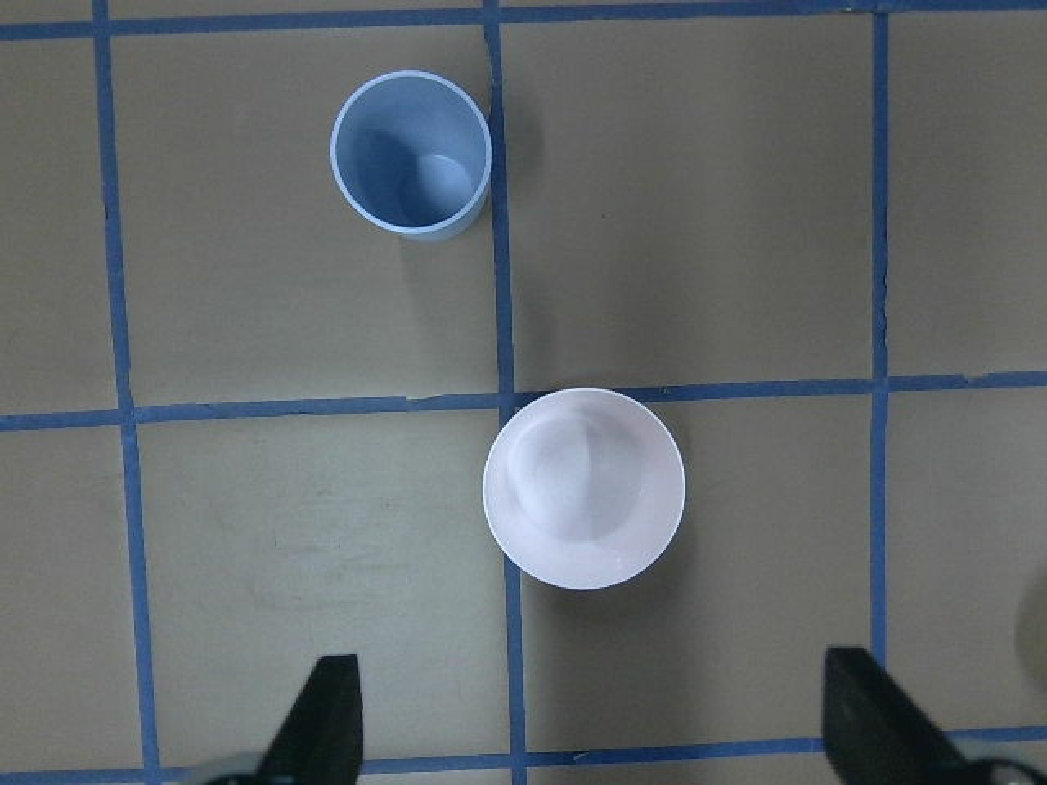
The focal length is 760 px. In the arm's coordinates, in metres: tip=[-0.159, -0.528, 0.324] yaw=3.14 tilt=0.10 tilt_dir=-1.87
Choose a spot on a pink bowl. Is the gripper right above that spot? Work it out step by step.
Pink bowl: at (584, 486)
Spot straight below the gripper: (537, 475)
Error right in the picture ≈ 0.030 m
Error up in the picture ≈ -0.008 m
Picture right, in the arm's axes = (cos(yaw), sin(yaw)) = (cos(3.14), sin(3.14)) = (-1.000, 0.002)
Picture up, in the arm's axes = (-sin(yaw), cos(yaw)) = (-0.002, -1.000)
Move = error right * picture right + error up * picture up = 0.030 * (-1.000, 0.002) + (-0.008) * (-0.002, -1.000) = (-0.030, 0.008) m
Goal = tip + move = (-0.159, -0.528) + (-0.030, 0.008) = (-0.189, -0.520) m
Length of the move = sqrt((-0.030)^2 + 0.008^2) = 0.031 m
Lined up (within 0.02 m)? 0.031 >= 0.02, so no
